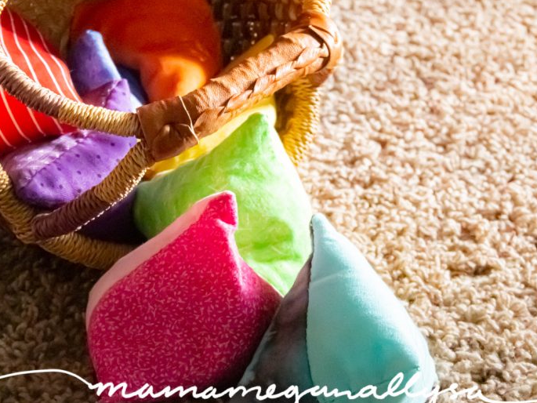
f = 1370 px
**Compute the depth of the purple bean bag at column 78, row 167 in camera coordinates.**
Approx. 735 millimeters

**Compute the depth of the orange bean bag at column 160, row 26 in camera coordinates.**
Approx. 834 millimeters

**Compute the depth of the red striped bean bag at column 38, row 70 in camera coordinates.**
Approx. 768 millimeters

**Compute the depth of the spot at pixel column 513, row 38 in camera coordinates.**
Approx. 997 millimeters

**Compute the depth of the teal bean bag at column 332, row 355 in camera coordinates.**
Approx. 657 millimeters

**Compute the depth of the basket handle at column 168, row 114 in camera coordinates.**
Approx. 676 millimeters

